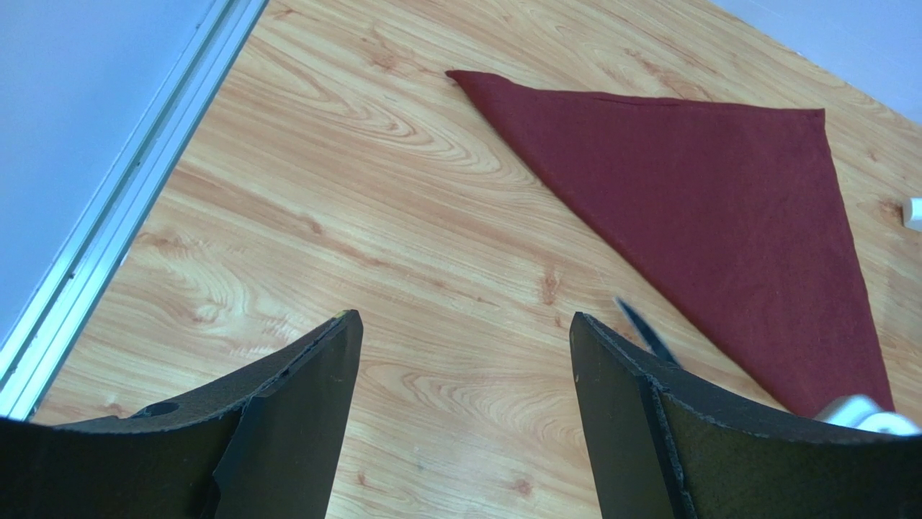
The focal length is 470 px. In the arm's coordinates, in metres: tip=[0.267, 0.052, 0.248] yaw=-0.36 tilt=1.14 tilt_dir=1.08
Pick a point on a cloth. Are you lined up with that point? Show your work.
Cloth: at (699, 182)
Spot straight below the gripper: (383, 359)
Error right in the image: about 0.325 m
Error up in the image: about 0.193 m
Image right, in the arm's axes = (cos(yaw), sin(yaw)) = (cos(-0.36), sin(-0.36)) = (0.936, -0.352)
Image up, in the arm's axes = (-sin(yaw), cos(yaw)) = (0.352, 0.936)
Move = error right * image right + error up * image up = 0.325 * (0.936, -0.352) + 0.193 * (0.352, 0.936) = (0.372, 0.066) m
New position = tip + move = (0.267, 0.052) + (0.372, 0.066) = (0.639, 0.118) m
Length of the move = sqrt(0.372^2 + 0.066^2) = 0.378 m
Lined up (within 0.02 m)? 0.378 >= 0.02, so no
